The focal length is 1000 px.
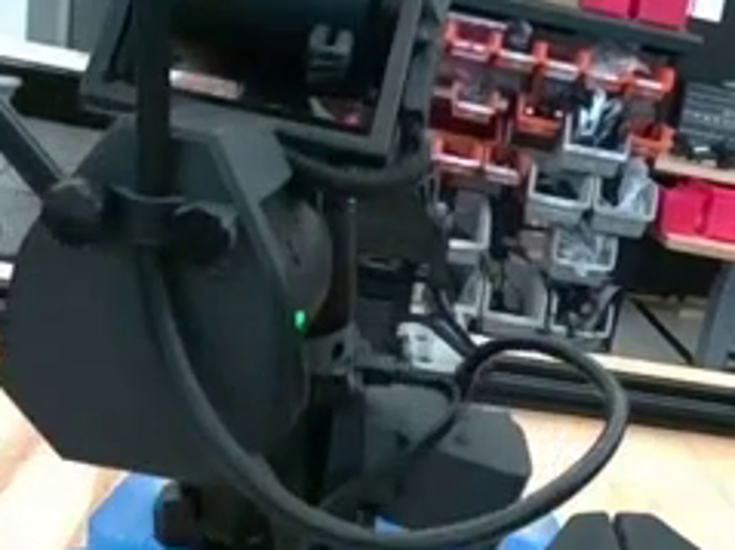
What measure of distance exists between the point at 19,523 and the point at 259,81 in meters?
0.30

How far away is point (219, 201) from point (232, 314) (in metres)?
0.02

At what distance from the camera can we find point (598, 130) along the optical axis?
2.14 m

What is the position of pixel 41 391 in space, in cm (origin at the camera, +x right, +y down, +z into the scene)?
(-6.7, 2.5, 21.9)

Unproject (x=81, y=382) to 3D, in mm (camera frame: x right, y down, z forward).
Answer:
(-59, 23, 217)

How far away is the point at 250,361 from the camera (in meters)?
0.21

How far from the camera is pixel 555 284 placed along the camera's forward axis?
7.319 ft

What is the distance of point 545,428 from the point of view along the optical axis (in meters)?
0.69

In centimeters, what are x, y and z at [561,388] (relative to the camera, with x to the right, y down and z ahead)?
(14.5, 8.4, 72.4)

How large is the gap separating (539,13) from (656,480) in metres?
1.72

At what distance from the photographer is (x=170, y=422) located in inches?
8.44

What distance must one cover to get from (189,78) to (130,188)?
0.187 ft

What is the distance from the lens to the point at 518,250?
2217 mm

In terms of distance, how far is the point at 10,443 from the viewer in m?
0.55

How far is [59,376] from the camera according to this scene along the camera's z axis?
218mm

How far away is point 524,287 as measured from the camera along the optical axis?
224.1cm
